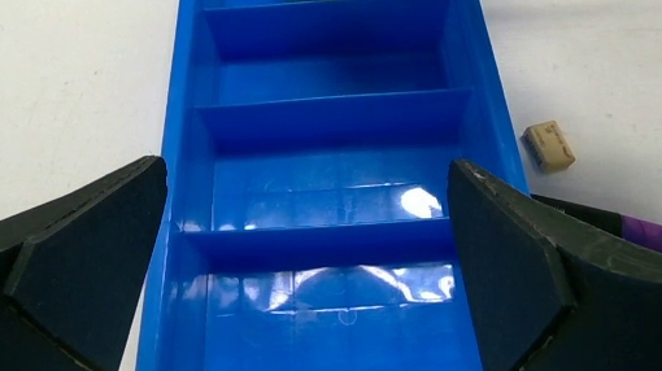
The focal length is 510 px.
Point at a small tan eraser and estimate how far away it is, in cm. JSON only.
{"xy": [544, 139], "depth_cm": 36.0}
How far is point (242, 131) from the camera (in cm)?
35.5
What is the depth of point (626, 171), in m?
0.356
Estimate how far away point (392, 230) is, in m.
0.294
